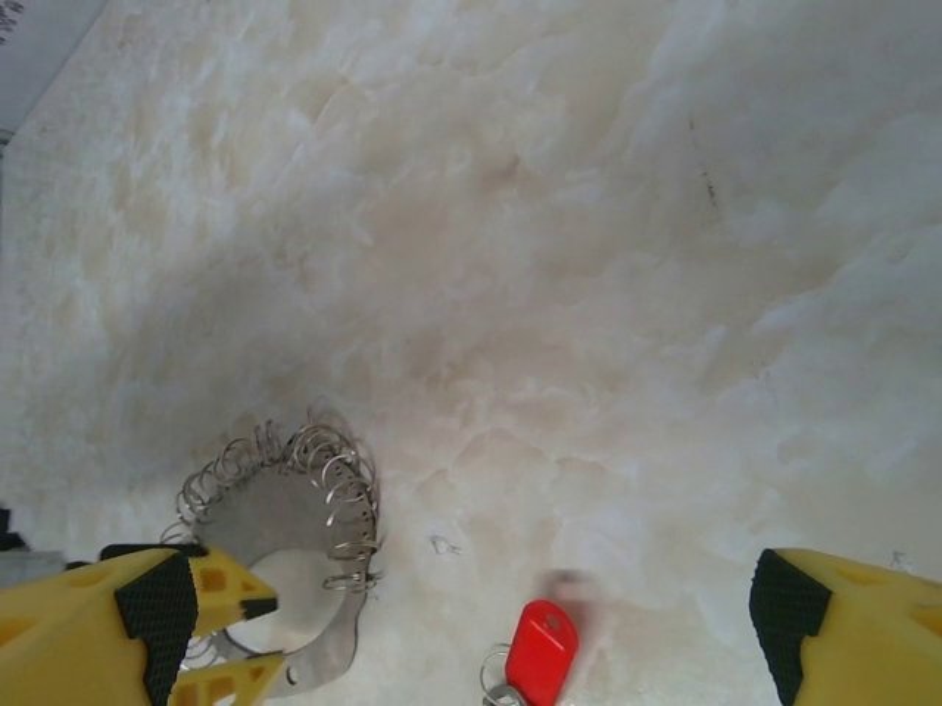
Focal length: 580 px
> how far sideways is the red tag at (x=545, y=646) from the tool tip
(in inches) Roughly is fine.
About 1 in to the right, I think.
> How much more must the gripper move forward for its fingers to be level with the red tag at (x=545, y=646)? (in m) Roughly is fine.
The red tag at (x=545, y=646) is 0.06 m ahead.
